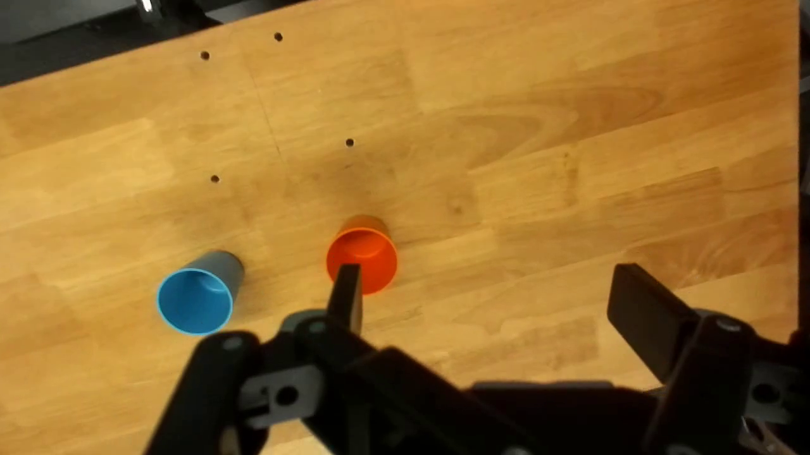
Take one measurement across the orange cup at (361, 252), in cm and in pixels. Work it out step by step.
True size ≈ 8.3 cm
Opposite edges: (333, 240), (396, 267)
Size in pixels = √((396 - 333)² + (267 - 240)²) = 69 px
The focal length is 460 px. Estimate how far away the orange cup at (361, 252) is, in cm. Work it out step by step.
Distance = focal length · true size / size in pixels = 460 · 8.3 / 69 = 55.3 cm
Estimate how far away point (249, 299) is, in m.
0.583
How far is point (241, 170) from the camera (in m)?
0.535
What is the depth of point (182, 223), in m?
0.550
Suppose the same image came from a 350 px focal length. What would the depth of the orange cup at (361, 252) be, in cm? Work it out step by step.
Distance = focal length · true size / size in pixels = 350 · 8.3 / 69 = 42.1 cm
